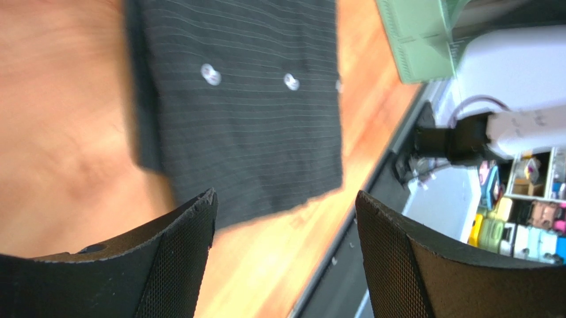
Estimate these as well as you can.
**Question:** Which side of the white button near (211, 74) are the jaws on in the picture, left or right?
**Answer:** right

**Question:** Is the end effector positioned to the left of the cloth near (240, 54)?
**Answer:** nope

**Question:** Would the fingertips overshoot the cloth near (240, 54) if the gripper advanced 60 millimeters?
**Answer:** nope

